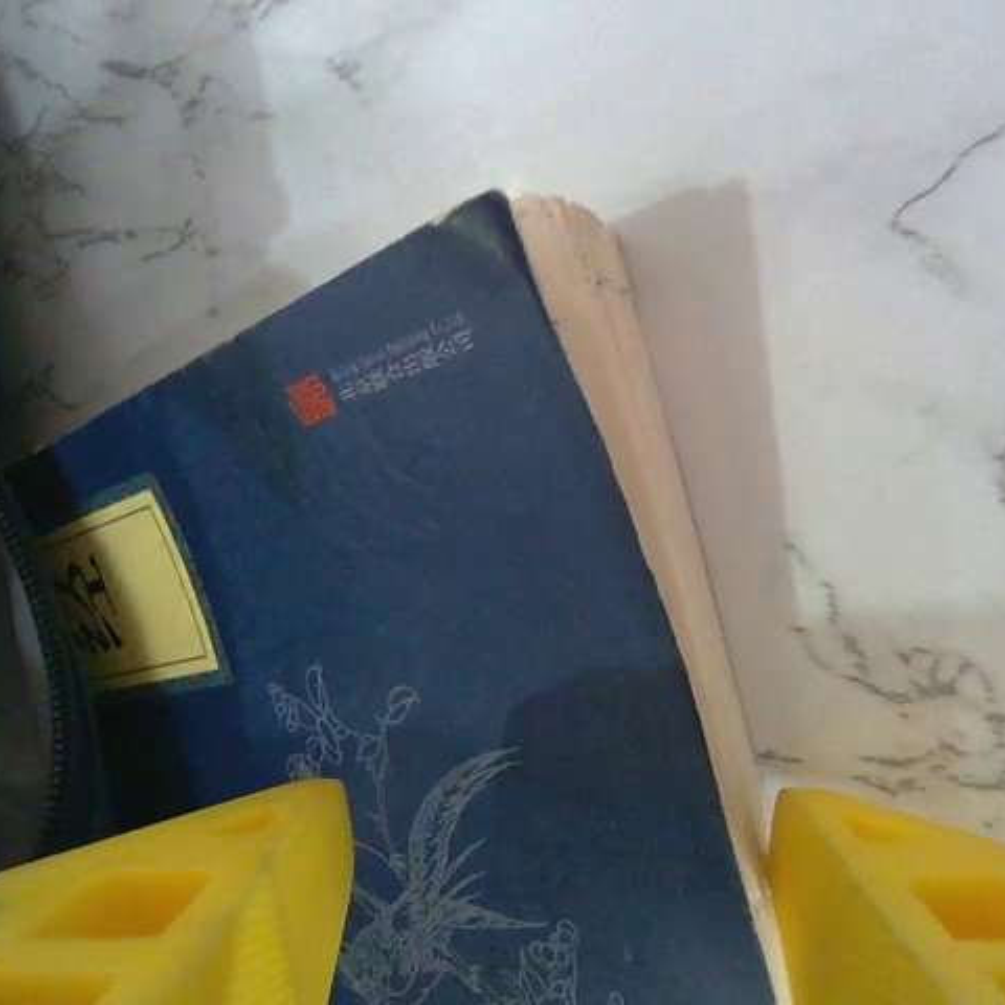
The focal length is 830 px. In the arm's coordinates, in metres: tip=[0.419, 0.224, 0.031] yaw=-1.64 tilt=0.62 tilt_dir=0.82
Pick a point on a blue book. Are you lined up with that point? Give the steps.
Blue book: pixel (455, 631)
Spot straight below the gripper: (585, 809)
Offset right in the picture ≈ -0.017 m
Offset up in the picture ≈ 0.020 m
Picture right, in the arm's axes = (cos(yaw), sin(yaw)) = (cos(-1.64), sin(-1.64)) = (-0.069, -0.998)
Picture up, in the arm's axes = (-sin(yaw), cos(yaw)) = (0.998, -0.069)
Move = offset right × picture right + offset up × picture up = -0.017 × (-0.069, -0.998) + 0.020 × (0.998, -0.069) = (0.021, 0.016) m
Target = tip + move = (0.419, 0.224) + (0.021, 0.016) = (0.440, 0.240) m
Distance to move = √(0.021² + 0.016²) = 0.026 m
Lined up (within 0.02 m)? 0.026 ≥ 0.02, so no
